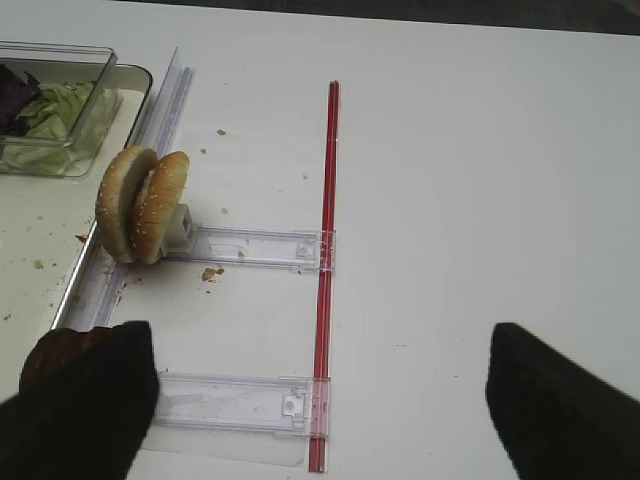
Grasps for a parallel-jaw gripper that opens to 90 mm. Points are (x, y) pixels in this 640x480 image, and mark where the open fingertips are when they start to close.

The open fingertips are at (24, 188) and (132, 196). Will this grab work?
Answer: No

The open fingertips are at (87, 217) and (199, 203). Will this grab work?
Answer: Yes

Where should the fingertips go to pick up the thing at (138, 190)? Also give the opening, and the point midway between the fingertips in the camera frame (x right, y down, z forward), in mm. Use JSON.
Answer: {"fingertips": [[84, 220], [204, 183]], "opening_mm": 85, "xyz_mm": [-127, -17, 353]}

